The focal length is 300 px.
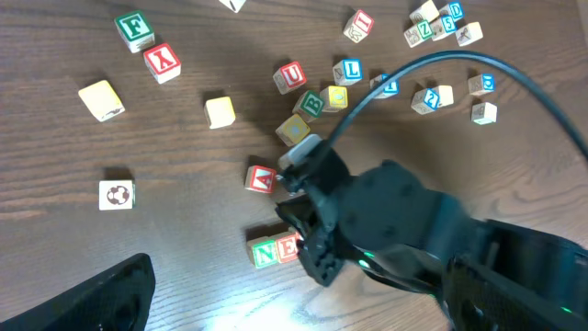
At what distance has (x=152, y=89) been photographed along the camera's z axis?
36.5cm

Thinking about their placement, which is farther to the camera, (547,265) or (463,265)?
(547,265)

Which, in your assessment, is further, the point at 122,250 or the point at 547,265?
the point at 122,250

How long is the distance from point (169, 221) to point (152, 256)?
0.045 m

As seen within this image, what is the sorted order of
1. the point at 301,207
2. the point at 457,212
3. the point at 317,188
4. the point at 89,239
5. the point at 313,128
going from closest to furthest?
the point at 457,212, the point at 317,188, the point at 301,207, the point at 89,239, the point at 313,128

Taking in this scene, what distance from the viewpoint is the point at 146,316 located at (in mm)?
97

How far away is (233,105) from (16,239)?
27.6cm

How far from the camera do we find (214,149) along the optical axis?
1.270 ft

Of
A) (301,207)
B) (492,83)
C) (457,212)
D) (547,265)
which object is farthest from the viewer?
(492,83)

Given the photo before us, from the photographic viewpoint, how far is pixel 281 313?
1.329 ft

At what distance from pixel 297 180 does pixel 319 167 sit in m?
0.022

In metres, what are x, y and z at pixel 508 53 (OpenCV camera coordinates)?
(0.454, -0.240, 0.631)

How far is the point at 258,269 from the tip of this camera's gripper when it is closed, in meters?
0.323

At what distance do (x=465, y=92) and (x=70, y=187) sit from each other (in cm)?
64.7

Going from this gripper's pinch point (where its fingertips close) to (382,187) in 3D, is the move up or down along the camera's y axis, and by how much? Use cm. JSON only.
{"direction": "up", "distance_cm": 2.0}

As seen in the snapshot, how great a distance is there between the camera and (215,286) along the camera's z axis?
0.375 meters

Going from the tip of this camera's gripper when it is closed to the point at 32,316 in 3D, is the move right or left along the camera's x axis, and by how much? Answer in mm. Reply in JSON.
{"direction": "left", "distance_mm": 54}

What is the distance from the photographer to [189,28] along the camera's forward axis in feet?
1.270

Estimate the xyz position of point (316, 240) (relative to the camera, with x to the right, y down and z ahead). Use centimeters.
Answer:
(1.8, 6.7, 26.8)

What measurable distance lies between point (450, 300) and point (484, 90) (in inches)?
22.96

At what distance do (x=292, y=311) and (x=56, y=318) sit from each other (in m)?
0.389

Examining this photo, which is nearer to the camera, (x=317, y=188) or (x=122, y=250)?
(x=317, y=188)

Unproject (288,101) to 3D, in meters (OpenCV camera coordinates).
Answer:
(-0.011, -0.093, 0.432)

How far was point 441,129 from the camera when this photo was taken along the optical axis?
54.0cm

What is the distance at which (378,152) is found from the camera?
1.589 feet

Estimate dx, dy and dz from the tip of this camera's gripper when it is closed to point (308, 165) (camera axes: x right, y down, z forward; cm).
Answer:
(1.1, -3.5, 15.6)

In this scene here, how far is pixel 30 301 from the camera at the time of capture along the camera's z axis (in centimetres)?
30.6
